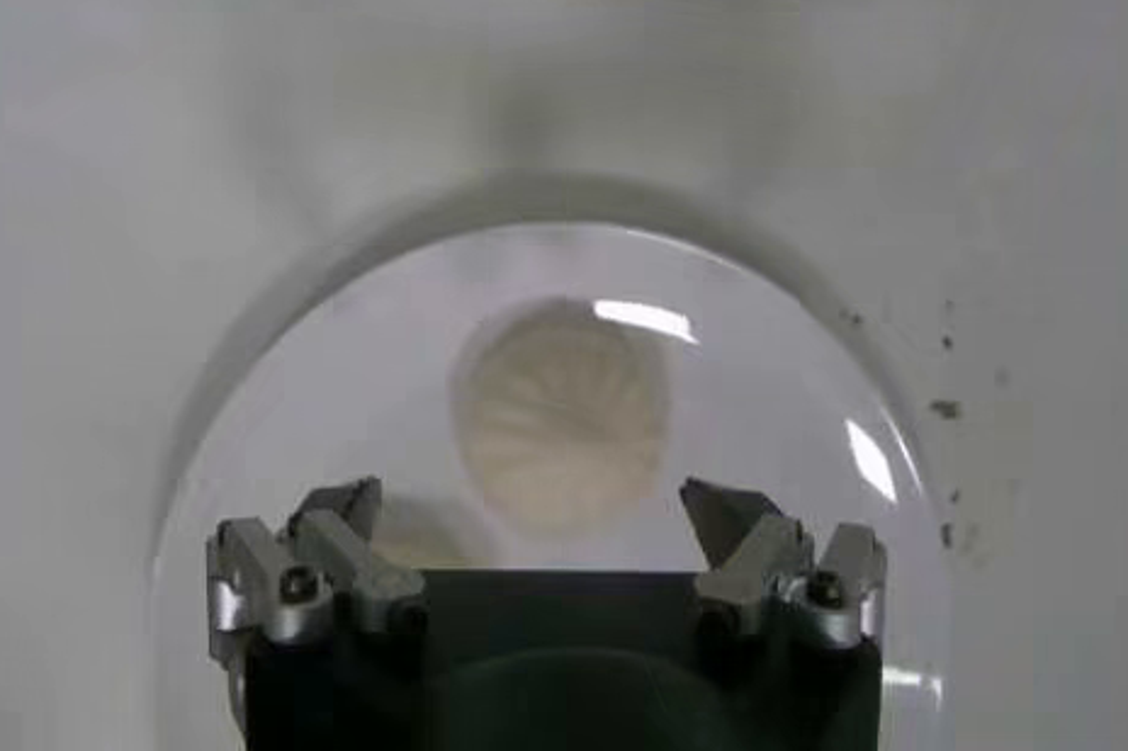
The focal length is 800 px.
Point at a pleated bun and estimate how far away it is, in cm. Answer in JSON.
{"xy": [567, 416], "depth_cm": 32.8}
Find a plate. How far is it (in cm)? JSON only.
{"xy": [295, 370], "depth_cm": 30.1}
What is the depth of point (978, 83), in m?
0.359
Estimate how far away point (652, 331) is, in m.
0.326
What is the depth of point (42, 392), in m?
0.311
